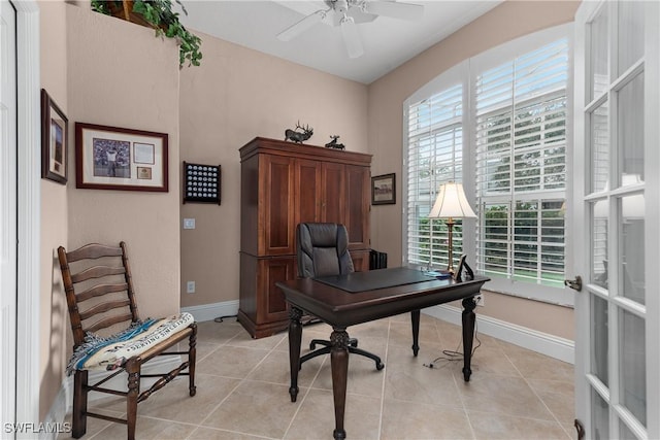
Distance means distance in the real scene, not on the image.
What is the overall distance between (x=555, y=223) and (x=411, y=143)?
6.21 ft

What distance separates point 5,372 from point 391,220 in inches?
147

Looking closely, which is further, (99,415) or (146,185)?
(146,185)

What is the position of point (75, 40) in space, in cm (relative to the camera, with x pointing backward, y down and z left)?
(-185, -109, 155)

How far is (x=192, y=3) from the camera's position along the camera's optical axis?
9.50ft

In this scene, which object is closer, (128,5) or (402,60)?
(128,5)

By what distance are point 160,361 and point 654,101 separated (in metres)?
2.77

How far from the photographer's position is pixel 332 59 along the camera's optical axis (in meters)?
3.89

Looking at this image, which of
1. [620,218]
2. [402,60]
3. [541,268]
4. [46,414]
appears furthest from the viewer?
[402,60]

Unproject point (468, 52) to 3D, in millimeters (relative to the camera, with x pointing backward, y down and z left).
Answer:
(-3172, -1753, -1446)

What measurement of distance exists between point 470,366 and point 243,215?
2595 mm

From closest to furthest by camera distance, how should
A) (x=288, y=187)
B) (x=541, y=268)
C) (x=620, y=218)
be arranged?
(x=620, y=218), (x=541, y=268), (x=288, y=187)

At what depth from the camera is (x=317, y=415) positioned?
179cm

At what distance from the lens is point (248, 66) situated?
11.9 ft

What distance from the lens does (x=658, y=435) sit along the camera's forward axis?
805 mm

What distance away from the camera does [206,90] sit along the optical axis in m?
3.40

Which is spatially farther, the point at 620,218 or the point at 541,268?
the point at 541,268

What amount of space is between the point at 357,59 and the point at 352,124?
0.89m

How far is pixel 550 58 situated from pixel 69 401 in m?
4.23

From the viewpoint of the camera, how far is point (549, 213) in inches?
100.0

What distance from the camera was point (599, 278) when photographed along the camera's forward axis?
120cm

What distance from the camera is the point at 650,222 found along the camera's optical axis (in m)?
0.84

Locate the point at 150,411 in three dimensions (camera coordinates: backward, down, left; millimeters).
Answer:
(-1810, 1141, 1071)
